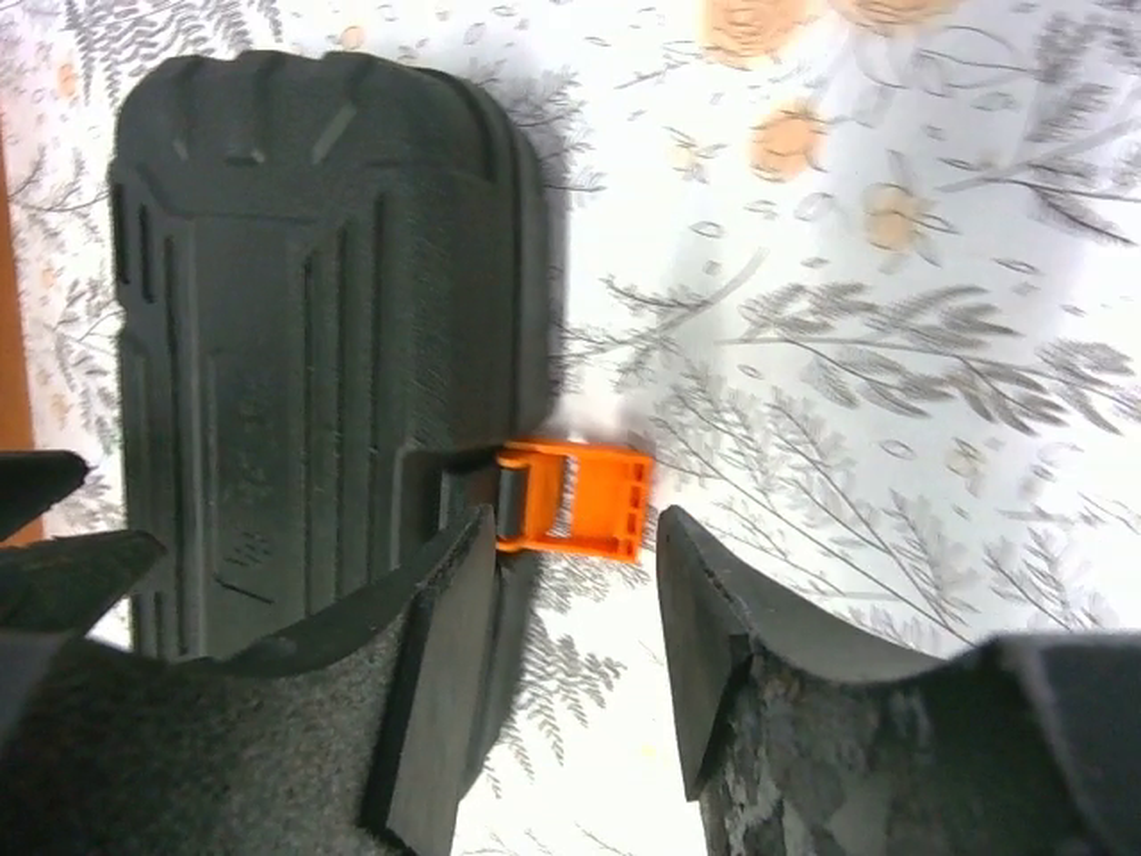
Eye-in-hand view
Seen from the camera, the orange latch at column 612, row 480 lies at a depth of 23.2 centimeters.
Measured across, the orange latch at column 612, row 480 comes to 4.9 centimeters.
